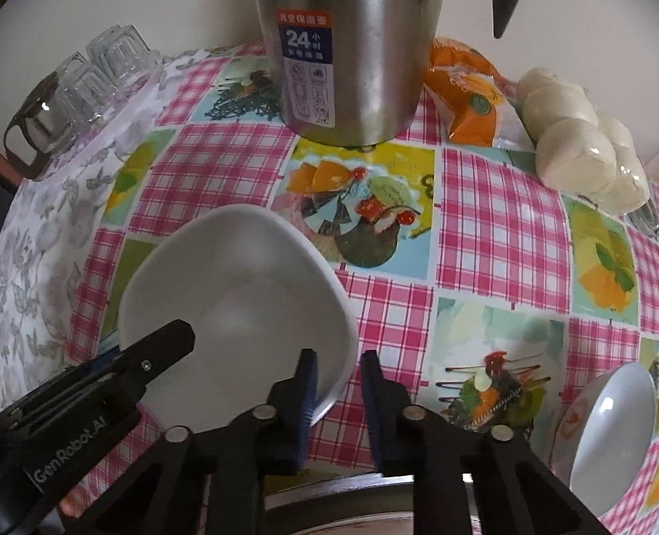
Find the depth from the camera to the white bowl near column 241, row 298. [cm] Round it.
17 cm
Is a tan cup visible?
no
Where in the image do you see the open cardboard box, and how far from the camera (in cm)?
I don't see the open cardboard box anywhere in the frame.
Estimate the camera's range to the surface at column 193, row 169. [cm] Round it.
22 cm
